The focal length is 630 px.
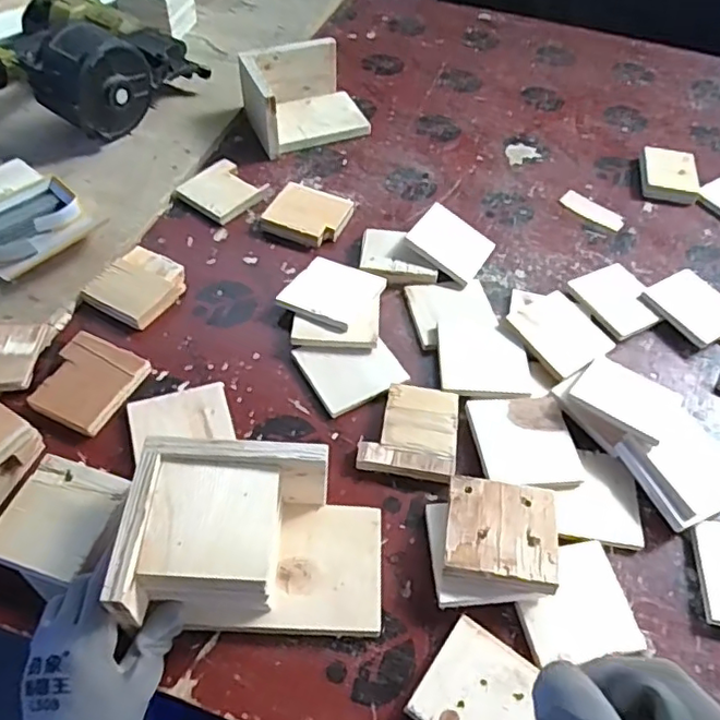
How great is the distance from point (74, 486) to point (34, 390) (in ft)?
0.455

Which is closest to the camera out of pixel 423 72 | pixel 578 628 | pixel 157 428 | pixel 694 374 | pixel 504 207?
pixel 578 628

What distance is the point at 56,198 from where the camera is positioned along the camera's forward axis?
0.742 metres

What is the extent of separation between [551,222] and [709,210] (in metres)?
0.218

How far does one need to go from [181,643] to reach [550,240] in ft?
1.978

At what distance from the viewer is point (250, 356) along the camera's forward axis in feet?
2.148

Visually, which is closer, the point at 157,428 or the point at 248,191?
the point at 157,428

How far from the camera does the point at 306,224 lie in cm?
76.2

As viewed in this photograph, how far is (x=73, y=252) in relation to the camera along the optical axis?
0.709 metres

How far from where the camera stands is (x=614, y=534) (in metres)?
0.552

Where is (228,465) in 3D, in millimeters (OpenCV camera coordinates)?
(-101, 81, 482)

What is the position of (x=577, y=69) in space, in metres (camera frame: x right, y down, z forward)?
(0.354, -0.472, 1.019)

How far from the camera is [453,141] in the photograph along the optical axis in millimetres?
893

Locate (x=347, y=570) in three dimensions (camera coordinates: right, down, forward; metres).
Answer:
(-0.010, 0.171, 0.511)

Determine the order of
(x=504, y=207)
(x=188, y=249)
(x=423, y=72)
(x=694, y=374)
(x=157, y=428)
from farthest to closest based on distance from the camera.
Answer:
(x=423, y=72), (x=504, y=207), (x=188, y=249), (x=694, y=374), (x=157, y=428)

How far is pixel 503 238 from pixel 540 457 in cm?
31.5

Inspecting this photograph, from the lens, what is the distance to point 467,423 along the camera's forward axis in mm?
598

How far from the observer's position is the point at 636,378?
0.628m

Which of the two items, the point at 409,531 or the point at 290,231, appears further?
the point at 290,231

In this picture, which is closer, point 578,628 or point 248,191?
point 578,628

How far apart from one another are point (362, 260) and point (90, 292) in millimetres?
301

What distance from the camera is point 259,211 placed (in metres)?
0.780

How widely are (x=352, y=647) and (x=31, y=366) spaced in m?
0.403
